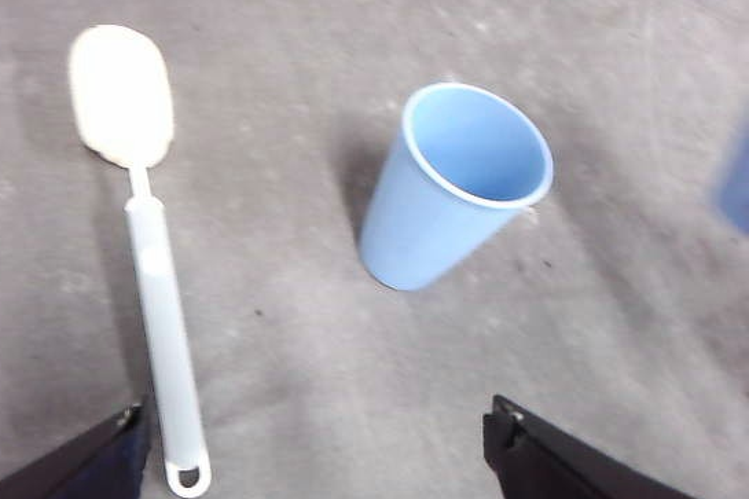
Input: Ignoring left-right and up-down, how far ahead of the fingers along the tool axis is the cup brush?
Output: ~20 cm
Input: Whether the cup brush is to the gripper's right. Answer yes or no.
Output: no
